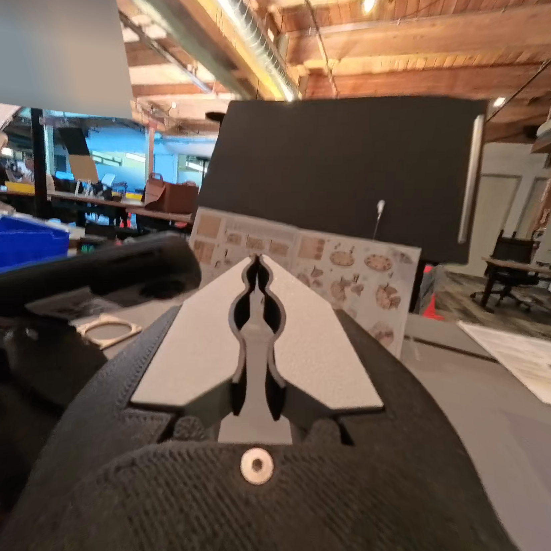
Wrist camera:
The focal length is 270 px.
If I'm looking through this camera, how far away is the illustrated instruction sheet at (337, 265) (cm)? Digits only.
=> 42.4
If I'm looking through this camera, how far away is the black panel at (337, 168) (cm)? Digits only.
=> 47.8
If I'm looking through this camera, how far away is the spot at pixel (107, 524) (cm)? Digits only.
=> 4.0
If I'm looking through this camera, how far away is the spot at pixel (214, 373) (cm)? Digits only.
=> 7.0
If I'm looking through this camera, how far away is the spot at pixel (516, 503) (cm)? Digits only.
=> 20.3
